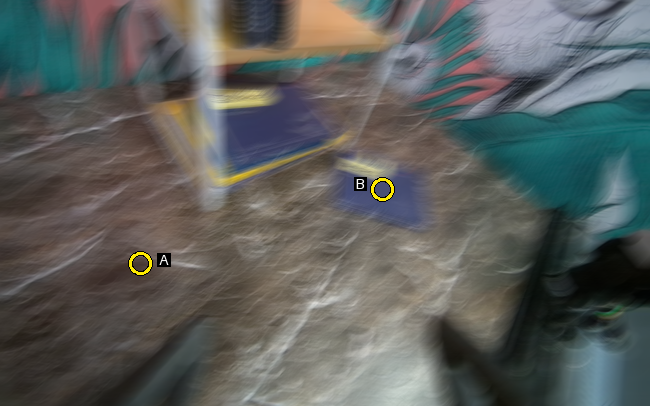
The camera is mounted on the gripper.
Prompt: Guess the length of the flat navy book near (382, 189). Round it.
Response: 19 centimetres.

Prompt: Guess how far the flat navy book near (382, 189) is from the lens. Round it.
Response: 44 centimetres.

